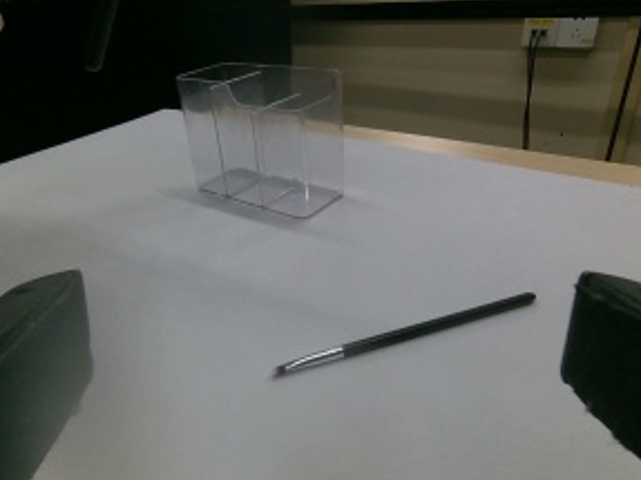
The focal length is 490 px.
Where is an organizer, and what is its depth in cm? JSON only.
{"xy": [262, 114], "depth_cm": 34.7}
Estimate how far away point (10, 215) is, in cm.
43.5
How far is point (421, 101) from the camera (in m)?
1.567
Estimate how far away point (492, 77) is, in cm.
140.4
